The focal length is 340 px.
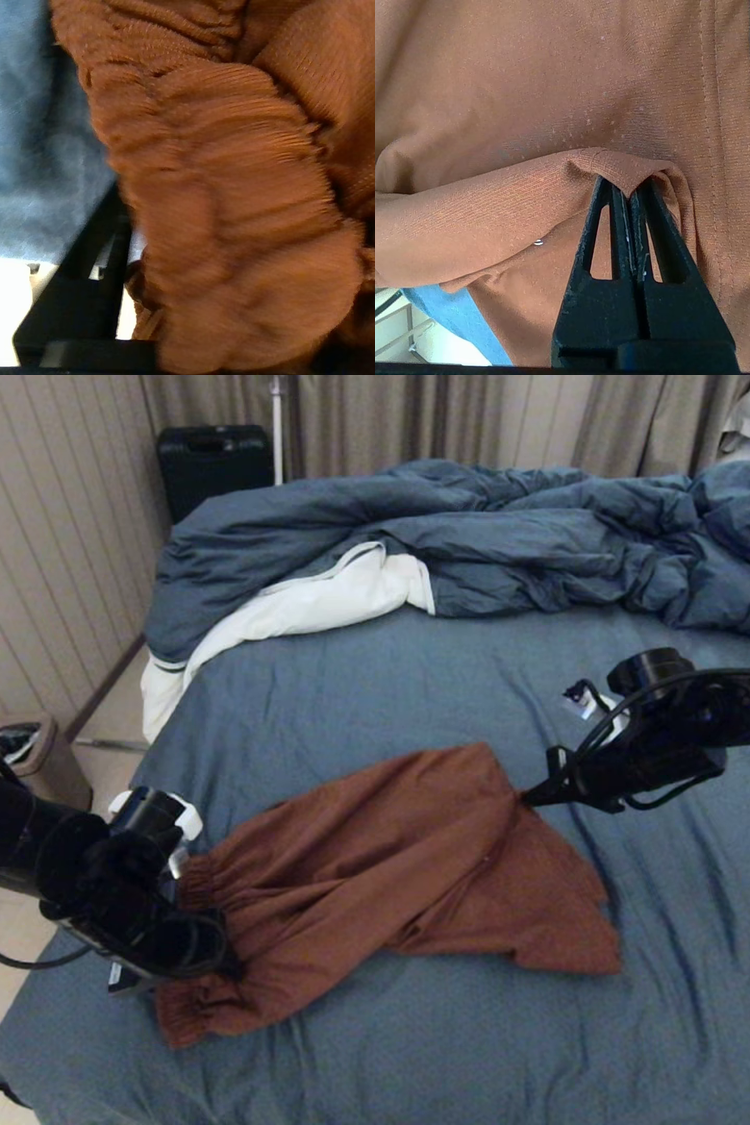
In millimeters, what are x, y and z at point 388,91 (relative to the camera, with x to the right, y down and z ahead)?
(-117, -65, 238)

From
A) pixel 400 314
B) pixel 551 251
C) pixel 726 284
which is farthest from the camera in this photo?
pixel 400 314

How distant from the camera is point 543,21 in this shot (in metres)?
0.169

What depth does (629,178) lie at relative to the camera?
11.5 centimetres

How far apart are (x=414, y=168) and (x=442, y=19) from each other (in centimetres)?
10.5

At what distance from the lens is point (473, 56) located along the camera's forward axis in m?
0.199

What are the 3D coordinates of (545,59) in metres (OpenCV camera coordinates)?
(-0.008, -0.066, 0.174)

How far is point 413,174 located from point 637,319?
221 millimetres

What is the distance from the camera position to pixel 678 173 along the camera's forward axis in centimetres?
13.0

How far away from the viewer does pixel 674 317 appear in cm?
7.3

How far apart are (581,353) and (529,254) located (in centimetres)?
13.8

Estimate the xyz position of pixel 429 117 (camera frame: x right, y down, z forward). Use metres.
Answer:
(-0.087, -0.046, 0.231)

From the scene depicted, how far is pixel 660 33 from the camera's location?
5.30 inches

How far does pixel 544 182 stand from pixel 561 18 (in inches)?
3.18

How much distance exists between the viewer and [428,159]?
0.796 ft

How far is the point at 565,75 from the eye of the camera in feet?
0.553

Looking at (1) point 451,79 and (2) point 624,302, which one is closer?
(2) point 624,302

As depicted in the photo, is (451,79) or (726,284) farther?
(451,79)

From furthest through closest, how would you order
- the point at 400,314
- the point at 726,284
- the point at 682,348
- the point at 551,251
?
1. the point at 400,314
2. the point at 551,251
3. the point at 726,284
4. the point at 682,348

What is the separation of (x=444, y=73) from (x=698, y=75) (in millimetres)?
153

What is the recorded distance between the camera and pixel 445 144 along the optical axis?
9.06 inches

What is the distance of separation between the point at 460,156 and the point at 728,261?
17.2 centimetres

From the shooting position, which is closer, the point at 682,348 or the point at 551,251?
the point at 682,348
